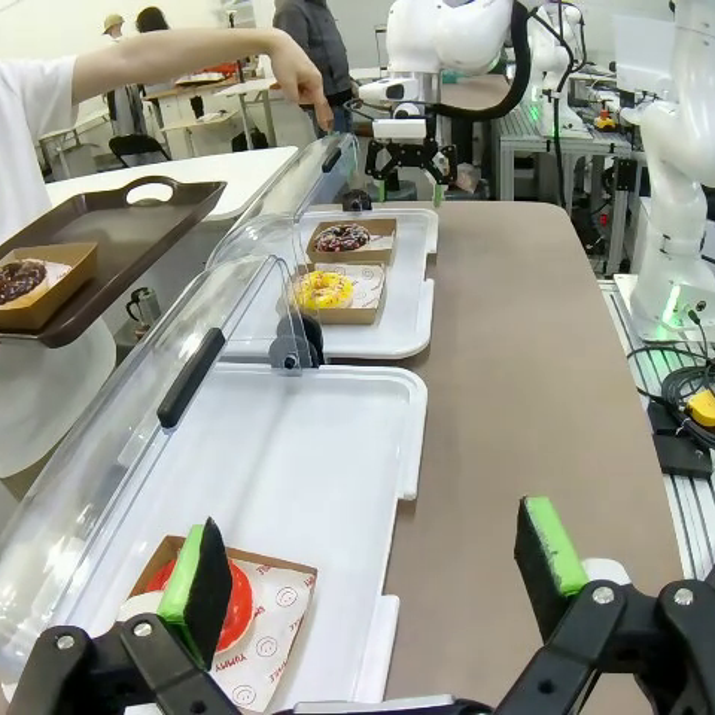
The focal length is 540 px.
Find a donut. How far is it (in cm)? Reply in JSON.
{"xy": [347, 237], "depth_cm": 86.7}
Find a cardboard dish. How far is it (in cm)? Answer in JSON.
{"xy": [377, 252], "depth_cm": 83.6}
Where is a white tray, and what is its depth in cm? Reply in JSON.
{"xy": [301, 465], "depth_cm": 53.1}
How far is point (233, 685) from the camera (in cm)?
35.5
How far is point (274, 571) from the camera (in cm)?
42.9
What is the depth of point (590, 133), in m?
1.984
